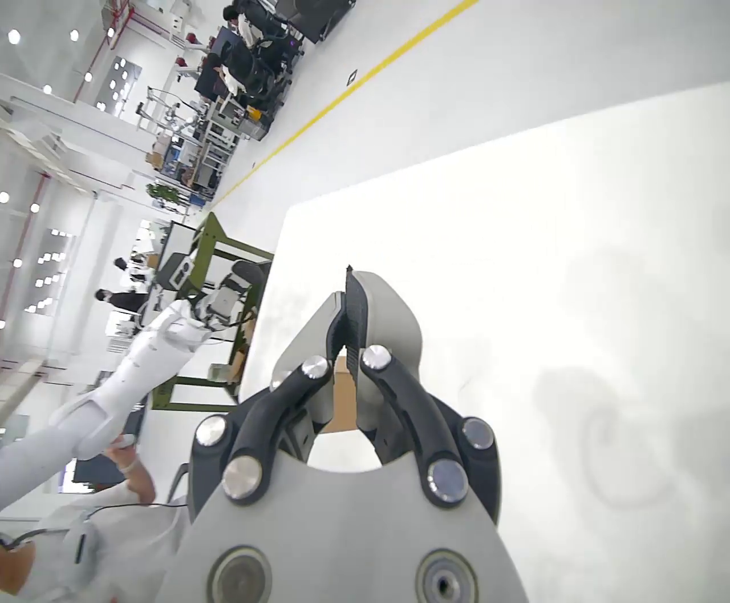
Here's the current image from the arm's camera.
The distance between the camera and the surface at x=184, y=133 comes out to 138.3 inches.
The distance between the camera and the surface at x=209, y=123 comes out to 126.8 inches.
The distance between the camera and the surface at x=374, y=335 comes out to 3.8 inches.
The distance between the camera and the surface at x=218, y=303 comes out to 19.9 inches.
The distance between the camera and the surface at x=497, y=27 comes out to 44.6 inches.
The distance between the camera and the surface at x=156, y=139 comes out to 137.2 inches.
